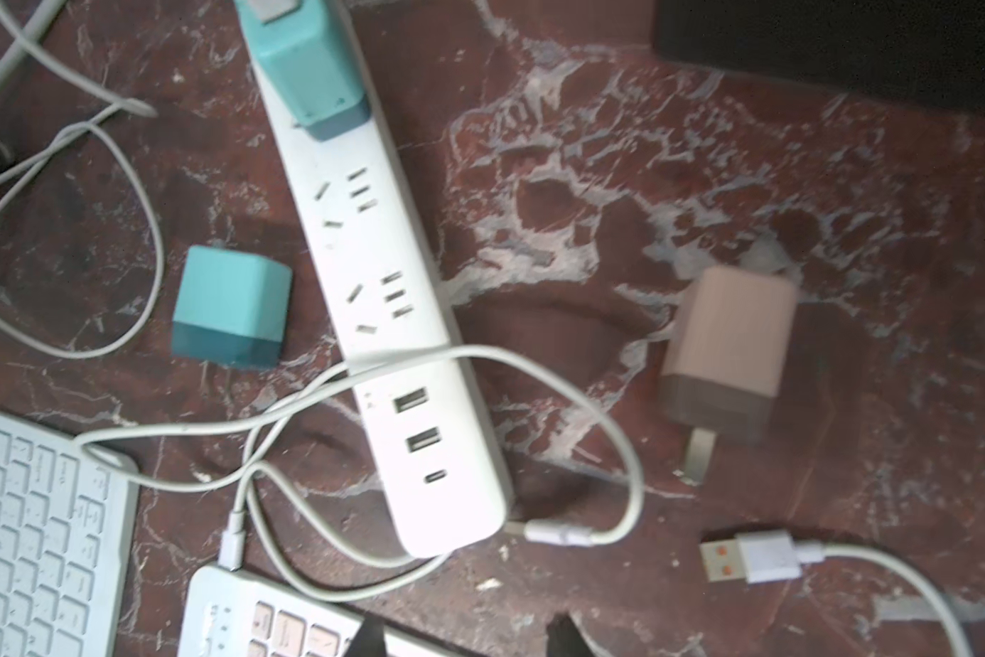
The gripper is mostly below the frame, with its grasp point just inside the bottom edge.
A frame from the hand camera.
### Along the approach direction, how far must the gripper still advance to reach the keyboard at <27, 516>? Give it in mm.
Estimated 130 mm.

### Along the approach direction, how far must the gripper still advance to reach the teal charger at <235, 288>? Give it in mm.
Estimated 128 mm.

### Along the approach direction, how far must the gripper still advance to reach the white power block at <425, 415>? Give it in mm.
Estimated 84 mm.

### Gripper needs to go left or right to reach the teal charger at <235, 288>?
From what I can see, left.

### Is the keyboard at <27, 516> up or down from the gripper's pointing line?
The gripper should go down.

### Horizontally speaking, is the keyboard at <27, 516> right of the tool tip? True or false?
False

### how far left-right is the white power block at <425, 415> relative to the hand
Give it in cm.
1.5 cm left, more or less.

